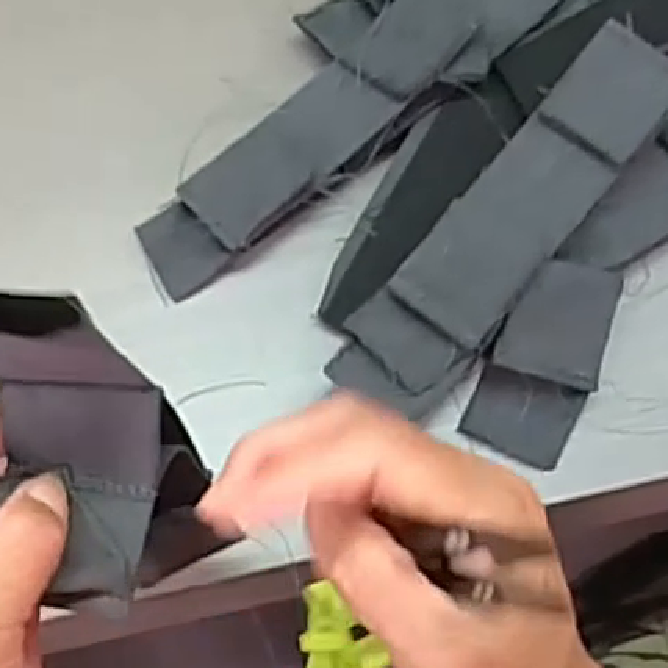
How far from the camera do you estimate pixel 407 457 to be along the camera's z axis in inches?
9.78

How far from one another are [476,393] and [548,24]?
0.578ft

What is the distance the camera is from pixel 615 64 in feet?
1.461

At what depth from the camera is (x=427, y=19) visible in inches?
18.50

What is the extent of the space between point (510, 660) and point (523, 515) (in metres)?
0.037

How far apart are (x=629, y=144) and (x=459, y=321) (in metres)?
0.103

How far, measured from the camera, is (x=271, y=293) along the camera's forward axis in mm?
454

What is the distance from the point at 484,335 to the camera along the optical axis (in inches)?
16.59

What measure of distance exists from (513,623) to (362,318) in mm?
201

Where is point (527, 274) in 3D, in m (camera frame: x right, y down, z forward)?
(0.081, -0.023, 0.425)

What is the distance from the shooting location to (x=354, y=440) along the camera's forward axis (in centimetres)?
24.8

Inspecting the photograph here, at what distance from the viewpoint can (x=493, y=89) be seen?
0.475m

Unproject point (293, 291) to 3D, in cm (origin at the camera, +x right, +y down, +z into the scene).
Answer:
(-2.0, -1.8, 45.4)

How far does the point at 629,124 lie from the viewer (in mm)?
436

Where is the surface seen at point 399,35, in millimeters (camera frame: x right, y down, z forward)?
(29, -134, 470)

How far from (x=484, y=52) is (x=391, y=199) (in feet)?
0.256

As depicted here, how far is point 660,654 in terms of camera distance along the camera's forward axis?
57.6 centimetres
